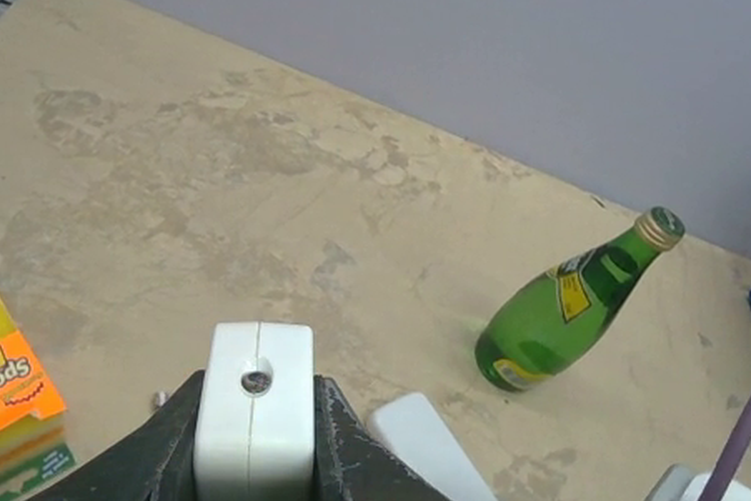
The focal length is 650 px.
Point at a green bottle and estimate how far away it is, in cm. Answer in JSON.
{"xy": [550, 323], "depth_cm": 47.0}
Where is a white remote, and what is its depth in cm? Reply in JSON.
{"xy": [253, 441], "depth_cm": 10.1}
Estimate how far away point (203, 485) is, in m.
0.103
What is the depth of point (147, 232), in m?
0.501
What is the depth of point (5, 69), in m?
0.552
